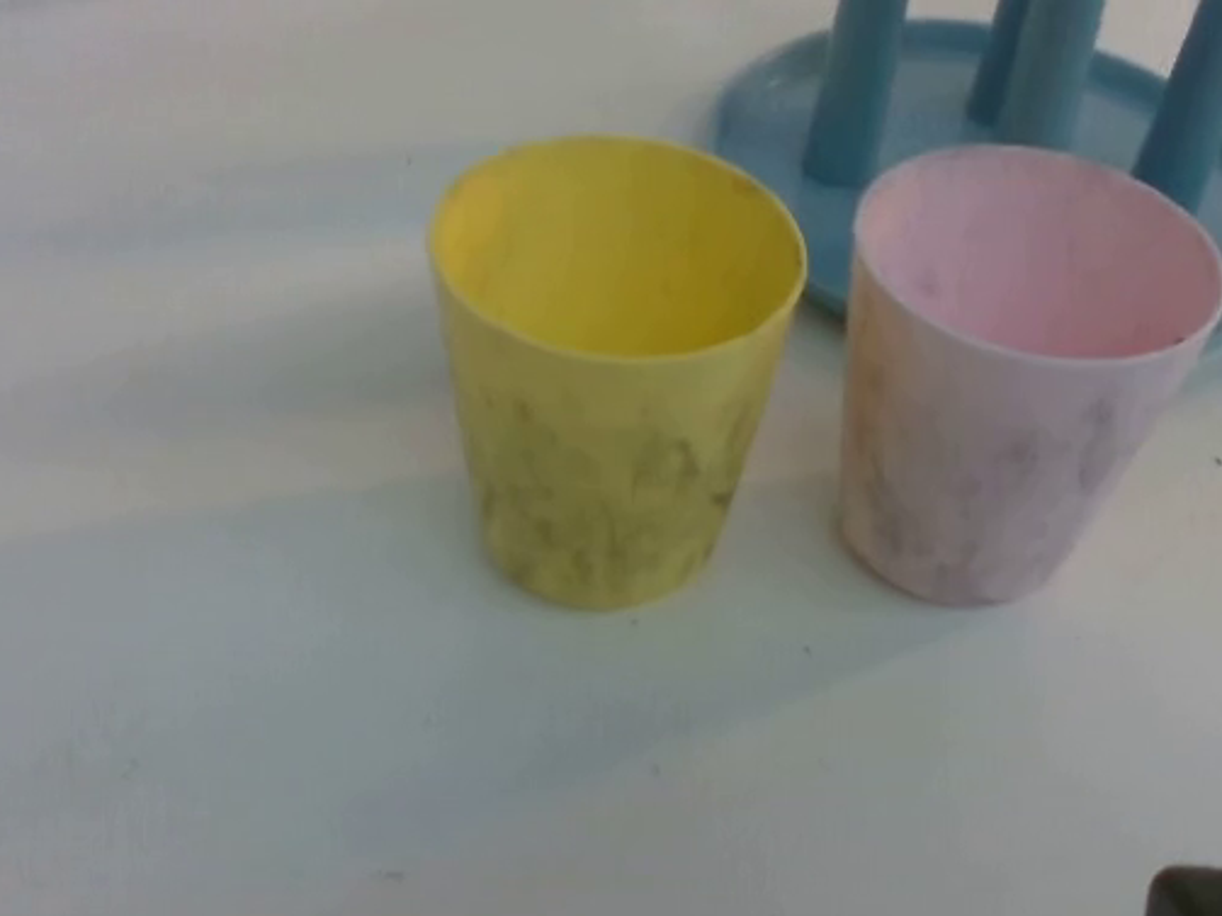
the pale pink cup at pixel 1036,297 how wide Answer: Around 67 millimetres across.
gripper aperture needed for the yellow cup at pixel 620,278? Answer: That'd be about 67 millimetres.
Estimate the camera's range to the pale pink cup at pixel 1036,297. Answer: That's 341 millimetres.
How long does the pale pink cup at pixel 1036,297 measure from end to end? Answer: I'd put the pale pink cup at pixel 1036,297 at 99 millimetres.
Please give distance of the pale pink cup at pixel 1036,297 from the yellow cup at pixel 620,278. Answer: It's about 96 millimetres.
How far is the yellow cup at pixel 620,278 from me, looking through this camera? Answer: It's roughly 337 millimetres from the lens.
